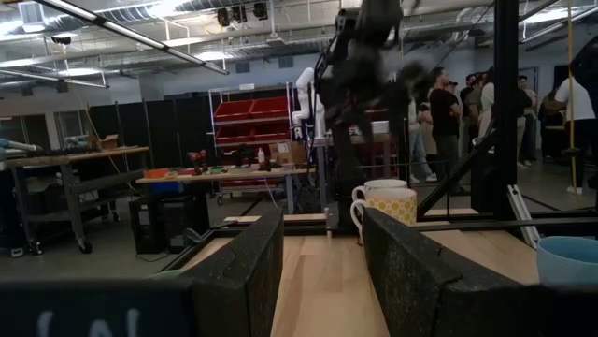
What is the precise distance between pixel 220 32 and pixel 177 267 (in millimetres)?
4695

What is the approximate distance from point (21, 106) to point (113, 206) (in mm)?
2669

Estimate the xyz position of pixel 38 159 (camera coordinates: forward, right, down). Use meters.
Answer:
(2.955, -2.591, -0.117)

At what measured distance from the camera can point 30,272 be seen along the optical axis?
2.625 meters

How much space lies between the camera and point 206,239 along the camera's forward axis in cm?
78.2

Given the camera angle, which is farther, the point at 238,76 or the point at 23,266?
the point at 238,76

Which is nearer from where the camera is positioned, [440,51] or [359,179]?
[359,179]

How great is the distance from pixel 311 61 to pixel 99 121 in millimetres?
3444

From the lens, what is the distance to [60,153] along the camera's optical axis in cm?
316.2

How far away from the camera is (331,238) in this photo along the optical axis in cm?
74.4

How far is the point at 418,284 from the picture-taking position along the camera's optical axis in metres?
0.068

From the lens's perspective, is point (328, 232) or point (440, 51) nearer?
point (328, 232)

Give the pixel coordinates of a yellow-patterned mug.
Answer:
(392, 205)

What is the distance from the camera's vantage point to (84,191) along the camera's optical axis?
3048mm

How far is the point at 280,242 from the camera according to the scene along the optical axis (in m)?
0.096

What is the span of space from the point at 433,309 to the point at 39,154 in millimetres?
4149

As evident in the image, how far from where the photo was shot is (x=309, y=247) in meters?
0.702

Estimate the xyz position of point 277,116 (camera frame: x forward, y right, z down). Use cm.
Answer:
(394.3, -31.3, -71.3)
